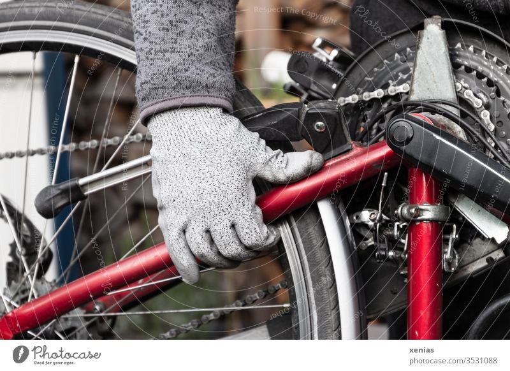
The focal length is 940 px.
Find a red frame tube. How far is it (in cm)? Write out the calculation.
Position in the image: (424, 262)
Endpoints: (420, 169), (425, 339)
Apparent size = sqrt((425 - 420)^2 + (339 - 169)^2) = 170 px
Real size: about 15.2 cm
Depth = focal length * real size / apparent size = 940 * 15.2 / 170 = 84.0 cm
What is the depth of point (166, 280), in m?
0.99
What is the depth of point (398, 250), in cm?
88.3
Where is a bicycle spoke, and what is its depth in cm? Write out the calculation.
Position in the image: (58, 157)
Endpoints: (30, 299), (78, 56)
Apparent size = sqrt((78 - 30)^2 + (299 - 56)^2) = 248 px
Real size: about 25.3 cm
Depth = focal length * real size / apparent size = 940 * 25.3 / 248 = 95.9 cm
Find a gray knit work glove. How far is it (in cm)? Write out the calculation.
Position in the image: (215, 186)
Endpoints: (208, 107), (221, 266)
Apparent size = sqrt((221 - 208)^2 + (266 - 107)^2) = 160 px
Real size: about 14.1 cm
Depth = focal length * real size / apparent size = 940 * 14.1 / 160 = 82.8 cm
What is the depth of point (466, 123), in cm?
85.3
